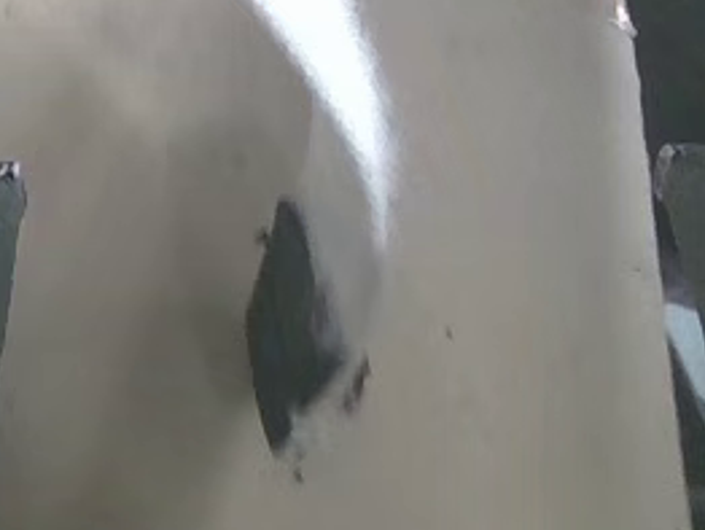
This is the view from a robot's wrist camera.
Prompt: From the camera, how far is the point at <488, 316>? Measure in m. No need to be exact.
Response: approx. 0.15 m

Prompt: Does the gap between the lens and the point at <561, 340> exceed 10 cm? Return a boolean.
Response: true

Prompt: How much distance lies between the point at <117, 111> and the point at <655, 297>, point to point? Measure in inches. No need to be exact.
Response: approx. 4 in

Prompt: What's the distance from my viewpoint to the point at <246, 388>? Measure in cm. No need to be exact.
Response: approx. 12 cm

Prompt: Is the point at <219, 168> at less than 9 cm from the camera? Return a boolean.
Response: false

